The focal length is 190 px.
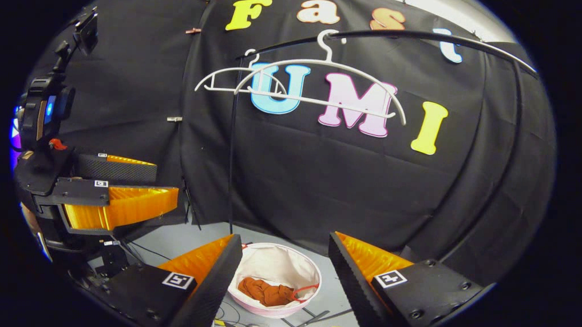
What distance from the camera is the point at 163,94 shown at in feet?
2.735

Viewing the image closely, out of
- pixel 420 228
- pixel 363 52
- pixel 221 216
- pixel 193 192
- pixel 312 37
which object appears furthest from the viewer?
pixel 221 216

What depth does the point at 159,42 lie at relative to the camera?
2.108ft

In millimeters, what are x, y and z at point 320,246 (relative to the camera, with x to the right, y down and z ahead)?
(224, 695, 1204)

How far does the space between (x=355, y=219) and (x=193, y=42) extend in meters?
1.703

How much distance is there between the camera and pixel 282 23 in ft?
2.347

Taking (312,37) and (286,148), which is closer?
(312,37)

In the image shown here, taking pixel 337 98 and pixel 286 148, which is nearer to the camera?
pixel 337 98

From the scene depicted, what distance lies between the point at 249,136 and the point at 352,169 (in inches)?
24.31

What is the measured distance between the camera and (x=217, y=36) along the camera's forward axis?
0.806 meters

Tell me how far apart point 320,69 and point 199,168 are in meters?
1.058

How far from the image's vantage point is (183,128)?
3.407ft

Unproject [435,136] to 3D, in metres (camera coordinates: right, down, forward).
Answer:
(0.759, -0.145, 0.719)

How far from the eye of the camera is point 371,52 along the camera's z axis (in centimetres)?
68.4

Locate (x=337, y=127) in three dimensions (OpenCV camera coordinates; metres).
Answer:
(0.238, -0.202, 0.877)

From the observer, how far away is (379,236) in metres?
1.062

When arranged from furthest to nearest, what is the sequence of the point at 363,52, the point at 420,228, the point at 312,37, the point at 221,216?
1. the point at 221,216
2. the point at 420,228
3. the point at 363,52
4. the point at 312,37

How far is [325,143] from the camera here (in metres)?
0.923

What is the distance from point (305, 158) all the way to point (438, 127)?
2.527 ft

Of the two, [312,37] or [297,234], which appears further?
[297,234]

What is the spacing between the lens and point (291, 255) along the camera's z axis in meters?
0.737

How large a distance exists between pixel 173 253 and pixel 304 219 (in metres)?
1.028

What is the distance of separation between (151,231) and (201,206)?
57.5cm
